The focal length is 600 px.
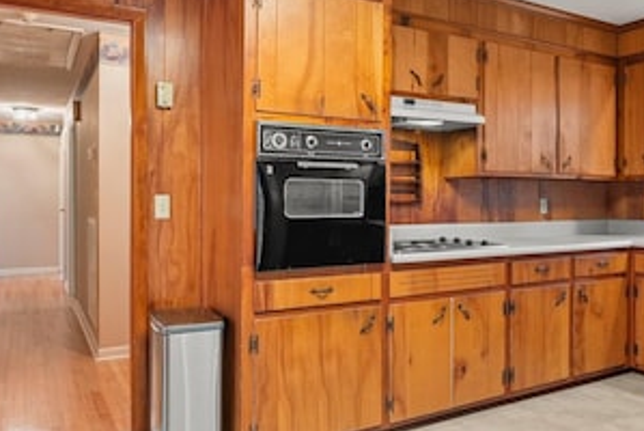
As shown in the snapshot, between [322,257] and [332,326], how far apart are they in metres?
0.34

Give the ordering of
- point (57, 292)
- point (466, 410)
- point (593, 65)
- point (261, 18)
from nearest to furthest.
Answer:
1. point (261, 18)
2. point (466, 410)
3. point (593, 65)
4. point (57, 292)

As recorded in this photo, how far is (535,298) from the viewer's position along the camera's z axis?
3.54 metres

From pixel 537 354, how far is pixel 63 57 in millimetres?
5102

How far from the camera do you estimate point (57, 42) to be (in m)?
5.37

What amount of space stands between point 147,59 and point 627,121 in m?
3.51

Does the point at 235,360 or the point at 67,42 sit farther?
the point at 67,42

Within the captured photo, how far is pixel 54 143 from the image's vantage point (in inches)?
405

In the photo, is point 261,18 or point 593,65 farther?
point 593,65

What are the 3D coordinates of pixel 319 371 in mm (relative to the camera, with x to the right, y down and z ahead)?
(2, 734, 2828)

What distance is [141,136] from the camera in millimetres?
3111

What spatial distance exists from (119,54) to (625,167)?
13.4ft

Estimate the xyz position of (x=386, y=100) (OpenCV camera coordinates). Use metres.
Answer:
(0.34, -0.59, 2.99)

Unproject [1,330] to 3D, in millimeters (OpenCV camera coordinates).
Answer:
(-2941, 1058, 5738)

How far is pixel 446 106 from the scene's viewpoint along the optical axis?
3474mm

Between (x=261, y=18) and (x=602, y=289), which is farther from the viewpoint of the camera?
(x=602, y=289)

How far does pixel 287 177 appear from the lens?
8.98 ft

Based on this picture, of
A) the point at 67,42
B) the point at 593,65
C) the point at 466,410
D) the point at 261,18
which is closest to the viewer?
the point at 261,18

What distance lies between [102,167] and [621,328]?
4048mm

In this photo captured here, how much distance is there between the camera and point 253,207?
2682 mm

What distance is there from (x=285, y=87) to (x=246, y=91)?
188mm

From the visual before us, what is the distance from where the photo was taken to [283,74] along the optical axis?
2737mm

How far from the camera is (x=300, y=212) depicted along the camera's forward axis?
2.78 m
